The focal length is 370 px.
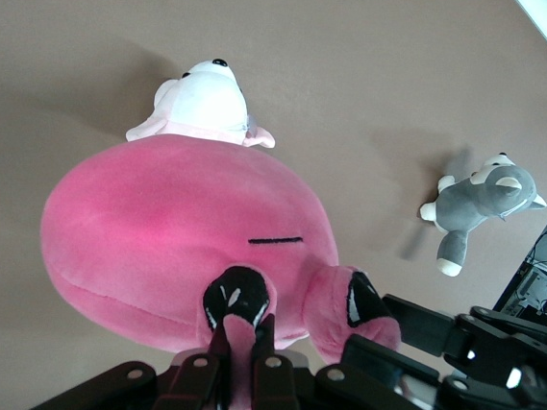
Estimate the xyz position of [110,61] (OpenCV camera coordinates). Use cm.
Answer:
(-20.5, -18.0, 46.5)

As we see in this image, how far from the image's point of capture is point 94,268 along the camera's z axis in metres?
0.178

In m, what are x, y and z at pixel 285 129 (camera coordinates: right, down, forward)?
(0.020, -0.123, 0.607)

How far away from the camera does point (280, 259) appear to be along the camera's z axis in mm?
190

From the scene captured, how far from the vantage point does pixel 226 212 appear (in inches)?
7.59

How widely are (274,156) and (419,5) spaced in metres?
0.360

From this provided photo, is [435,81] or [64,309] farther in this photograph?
[435,81]

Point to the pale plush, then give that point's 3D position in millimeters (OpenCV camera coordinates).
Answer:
(204,103), at (-70, -103, 376)

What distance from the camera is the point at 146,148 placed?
208 mm

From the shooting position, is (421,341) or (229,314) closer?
(229,314)

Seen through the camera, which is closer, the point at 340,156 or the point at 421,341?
the point at 421,341

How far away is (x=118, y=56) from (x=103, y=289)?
0.387m

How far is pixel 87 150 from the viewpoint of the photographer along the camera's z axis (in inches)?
19.25

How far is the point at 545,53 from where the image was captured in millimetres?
824

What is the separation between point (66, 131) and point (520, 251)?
1.193 m

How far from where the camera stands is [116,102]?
484 mm

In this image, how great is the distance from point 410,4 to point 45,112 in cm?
58.6

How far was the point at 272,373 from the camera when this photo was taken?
0.366 feet
